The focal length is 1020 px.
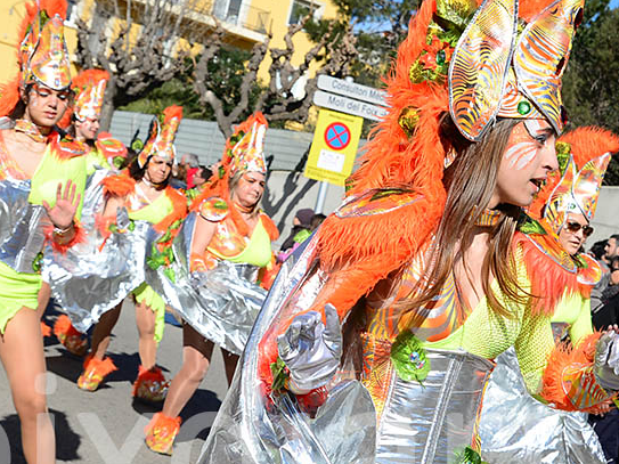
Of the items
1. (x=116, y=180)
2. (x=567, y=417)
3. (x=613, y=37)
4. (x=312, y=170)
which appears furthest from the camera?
(x=613, y=37)

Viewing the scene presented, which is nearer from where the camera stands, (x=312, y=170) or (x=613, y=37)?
(x=312, y=170)

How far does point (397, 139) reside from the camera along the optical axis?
283cm

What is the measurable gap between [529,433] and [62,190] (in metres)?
2.43

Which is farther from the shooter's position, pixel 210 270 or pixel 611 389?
pixel 210 270

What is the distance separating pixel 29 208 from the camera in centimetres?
478

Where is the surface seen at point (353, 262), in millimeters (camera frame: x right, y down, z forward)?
(112, 77, 2570)

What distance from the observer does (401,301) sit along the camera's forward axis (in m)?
2.74

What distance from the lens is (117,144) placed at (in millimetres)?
10723

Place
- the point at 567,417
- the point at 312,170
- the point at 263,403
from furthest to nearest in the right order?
the point at 312,170 → the point at 567,417 → the point at 263,403

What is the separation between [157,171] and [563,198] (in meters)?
4.70

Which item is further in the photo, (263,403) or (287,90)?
(287,90)

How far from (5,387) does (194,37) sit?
2848cm

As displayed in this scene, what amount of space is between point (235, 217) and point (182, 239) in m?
0.45

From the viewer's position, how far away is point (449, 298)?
277 cm

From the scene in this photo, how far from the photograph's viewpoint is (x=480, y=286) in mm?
2822

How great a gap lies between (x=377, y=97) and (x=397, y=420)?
989cm

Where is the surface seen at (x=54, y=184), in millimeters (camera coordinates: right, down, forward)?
(-1184, -222, 4853)

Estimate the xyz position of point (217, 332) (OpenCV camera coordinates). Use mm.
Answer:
(-597, 652, 6692)

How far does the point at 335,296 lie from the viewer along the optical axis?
8.27 feet

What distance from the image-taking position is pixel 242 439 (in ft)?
8.08

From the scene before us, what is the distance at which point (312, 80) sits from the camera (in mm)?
22625

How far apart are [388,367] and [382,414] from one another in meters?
0.13
